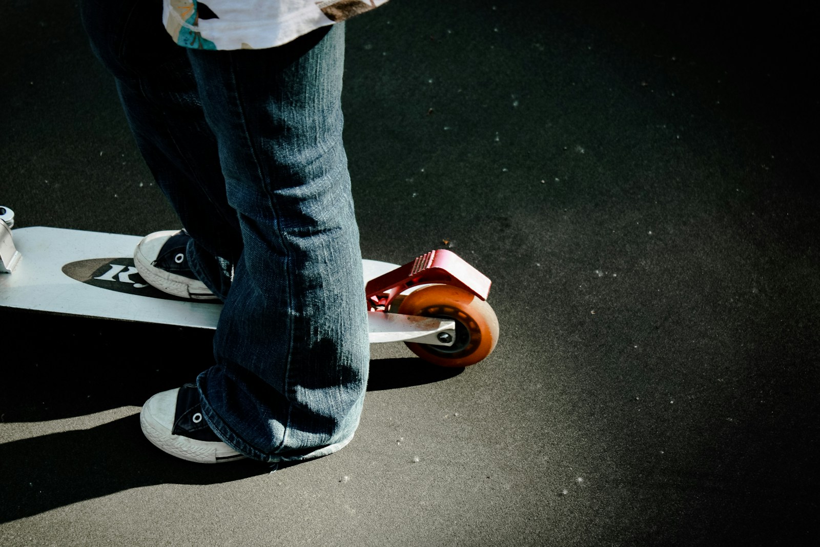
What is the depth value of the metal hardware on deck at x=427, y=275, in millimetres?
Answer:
approx. 1105 millimetres
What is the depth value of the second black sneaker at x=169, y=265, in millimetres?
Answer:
approx. 1151 millimetres
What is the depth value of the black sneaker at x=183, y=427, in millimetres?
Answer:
approx. 1045 millimetres
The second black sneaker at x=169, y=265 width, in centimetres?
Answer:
approx. 10.7 centimetres
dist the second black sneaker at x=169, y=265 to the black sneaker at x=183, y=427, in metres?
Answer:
approx. 0.218 metres
